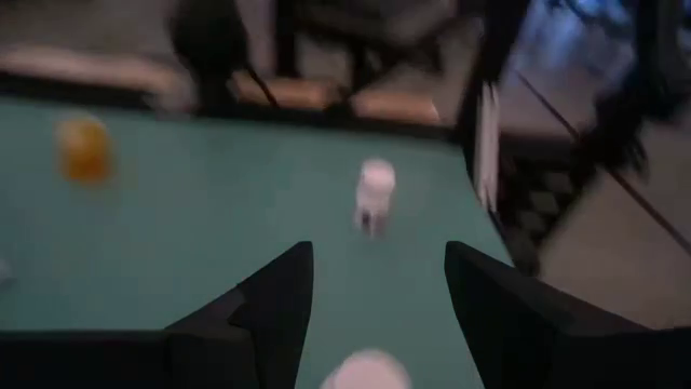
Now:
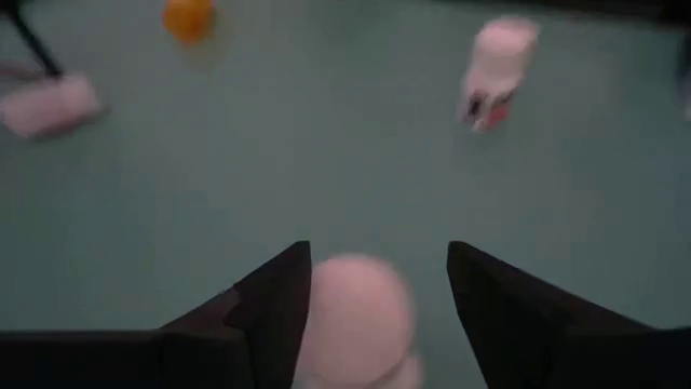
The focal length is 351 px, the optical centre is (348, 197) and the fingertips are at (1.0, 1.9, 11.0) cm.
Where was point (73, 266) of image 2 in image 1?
out of view
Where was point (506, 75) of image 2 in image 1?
[381, 198]
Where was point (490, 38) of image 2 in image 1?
[367, 172]
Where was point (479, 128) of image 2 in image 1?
[372, 232]
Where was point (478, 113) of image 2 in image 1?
[369, 223]
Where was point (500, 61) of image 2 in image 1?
[376, 188]
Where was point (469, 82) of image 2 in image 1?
[358, 200]
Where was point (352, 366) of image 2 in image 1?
out of view
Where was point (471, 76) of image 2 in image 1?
[359, 196]
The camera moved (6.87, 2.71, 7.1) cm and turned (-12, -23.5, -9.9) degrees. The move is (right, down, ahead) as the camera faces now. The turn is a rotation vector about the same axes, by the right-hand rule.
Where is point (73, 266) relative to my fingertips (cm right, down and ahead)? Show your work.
Match in image 1: out of view, so can't triangulate
Estimated depth ≈ 21.7 cm
Right of the camera ≈ -17.2 cm
Down from the camera ≈ 4.3 cm
From the fingertips = (right, down, depth) - fingertips = (-17.2, 4.3, 21.7) - (1.0, 1.9, 11.0) = (-18.2, 2.4, 10.7) cm
Between the fingers? no
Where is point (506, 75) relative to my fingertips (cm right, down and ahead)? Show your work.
Match in image 1: (381, 198)
Lens distortion: small
Corrected for the turn = (381, 198) rotated by (12, 23.5, 9.9) degrees = (550, 138)
Shift in y = 138 - 75 = 63 px
Pixels from centre = 138 - 197 = -59 px
Depth = (focal length · move down - pixels from centre · move ahead) / shift = (351 · 2.71 - (-59) · 7.1) / 63 = (951.21 - (-418.9)) / 63 = 1370.11 / 63 = 21.7 cm
Right of the camera ≈ 9.9 cm
Down from the camera ≈ -7.7 cm
From the fingertips = (right, down, depth) - fingertips = (9.9, -7.7, 21.7) - (1.0, 1.9, 11.0) = (8.9, -9.6, 10.7) cm
Between the fingers? no
